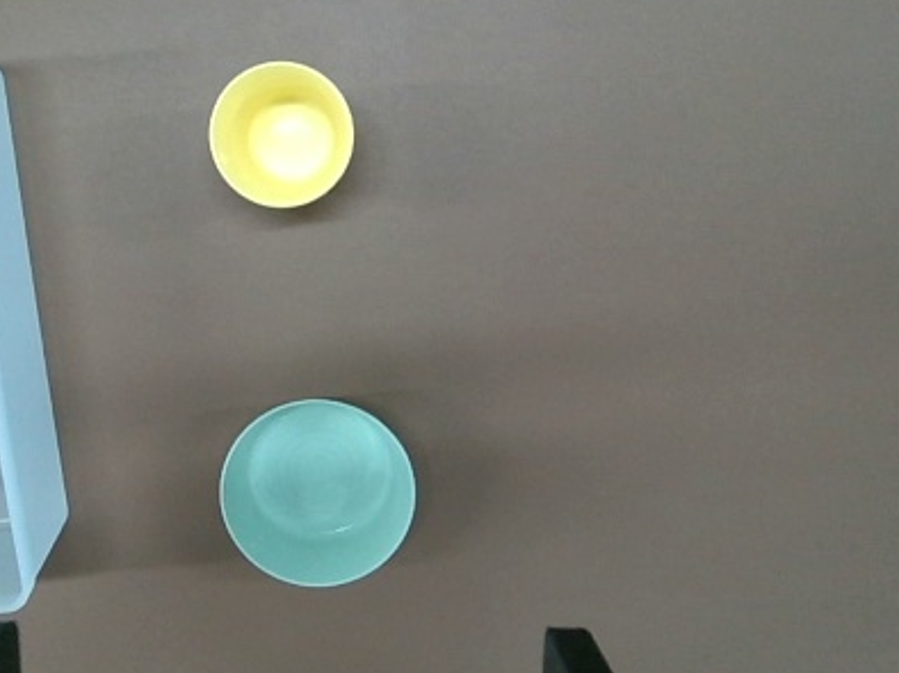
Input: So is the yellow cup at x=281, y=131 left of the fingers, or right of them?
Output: Left
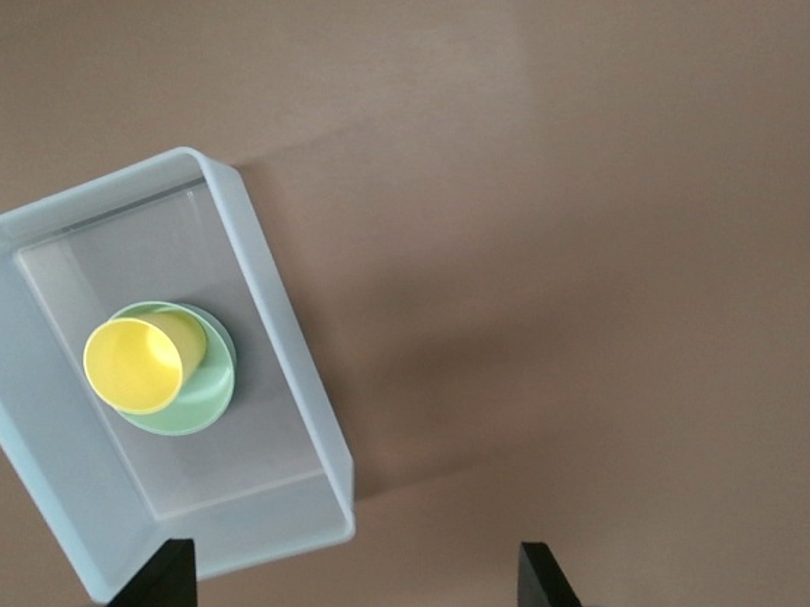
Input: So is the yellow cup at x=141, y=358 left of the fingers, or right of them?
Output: Left
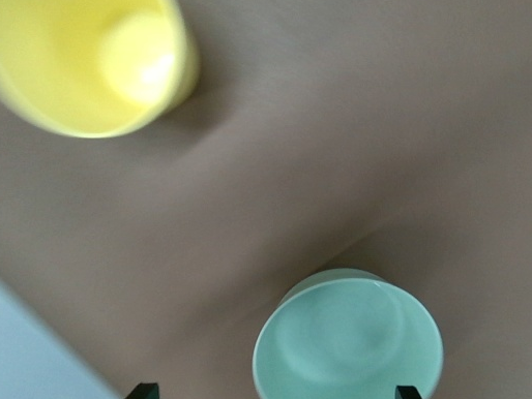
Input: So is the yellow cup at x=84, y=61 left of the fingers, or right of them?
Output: Left
